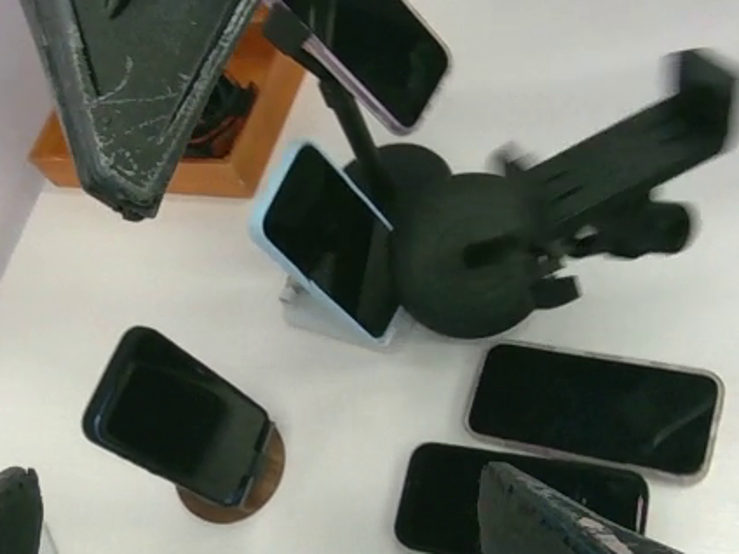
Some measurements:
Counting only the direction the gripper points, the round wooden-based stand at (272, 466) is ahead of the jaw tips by 234 millimeters.
